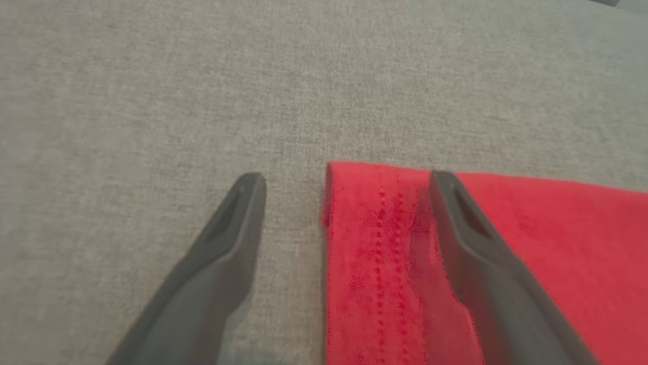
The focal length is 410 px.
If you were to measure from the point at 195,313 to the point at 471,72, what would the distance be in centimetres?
15.0

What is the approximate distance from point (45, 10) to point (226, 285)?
138 mm

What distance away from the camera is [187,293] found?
2.95 inches

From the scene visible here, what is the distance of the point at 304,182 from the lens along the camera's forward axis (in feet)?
0.426

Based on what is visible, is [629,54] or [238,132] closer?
[238,132]

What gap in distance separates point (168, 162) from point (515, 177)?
110mm

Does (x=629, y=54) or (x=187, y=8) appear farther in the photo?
(x=629, y=54)

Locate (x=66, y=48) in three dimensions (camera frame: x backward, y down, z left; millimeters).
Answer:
(-143, -46, 88)

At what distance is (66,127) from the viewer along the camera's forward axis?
0.417 feet

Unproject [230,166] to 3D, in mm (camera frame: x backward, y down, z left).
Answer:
(-129, -5, 28)

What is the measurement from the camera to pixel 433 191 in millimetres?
102

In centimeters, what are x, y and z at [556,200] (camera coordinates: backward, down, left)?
(-12.8, 0.6, -7.6)

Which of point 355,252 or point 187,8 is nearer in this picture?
point 355,252

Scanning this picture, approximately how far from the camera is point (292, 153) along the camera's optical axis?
13.5 centimetres

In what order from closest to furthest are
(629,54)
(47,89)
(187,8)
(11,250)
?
(11,250) < (47,89) < (187,8) < (629,54)

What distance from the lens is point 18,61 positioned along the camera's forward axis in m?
0.137

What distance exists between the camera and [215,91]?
14.3cm

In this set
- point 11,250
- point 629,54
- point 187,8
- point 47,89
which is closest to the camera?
point 11,250

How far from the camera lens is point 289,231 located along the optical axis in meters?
0.121

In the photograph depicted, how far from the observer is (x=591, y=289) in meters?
0.117

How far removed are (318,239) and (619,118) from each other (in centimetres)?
15.3

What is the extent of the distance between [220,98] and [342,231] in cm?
6.4

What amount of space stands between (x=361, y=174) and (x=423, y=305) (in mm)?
40
